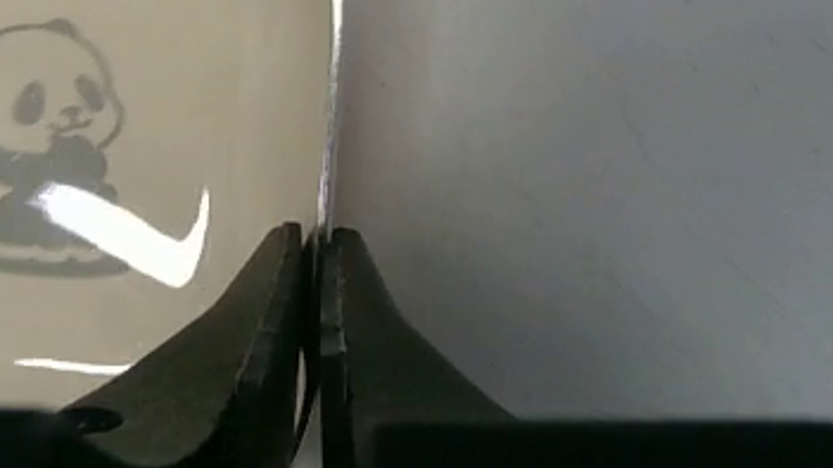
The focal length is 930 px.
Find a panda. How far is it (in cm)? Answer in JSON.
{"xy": [36, 115], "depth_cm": 17.7}
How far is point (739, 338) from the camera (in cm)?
12.3
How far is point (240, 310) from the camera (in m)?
0.106
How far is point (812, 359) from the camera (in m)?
0.119
